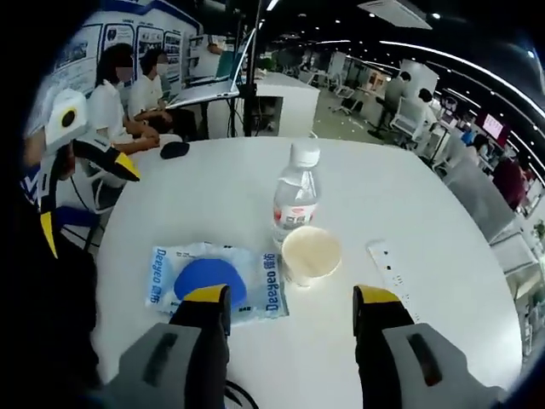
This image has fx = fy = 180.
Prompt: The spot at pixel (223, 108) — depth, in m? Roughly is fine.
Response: Somewhere near 1.63 m.

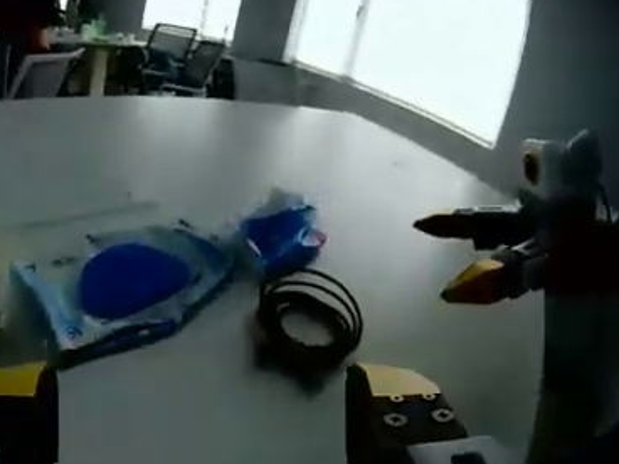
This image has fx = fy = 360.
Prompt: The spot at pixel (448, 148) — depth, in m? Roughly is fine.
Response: Somewhere near 1.95 m.

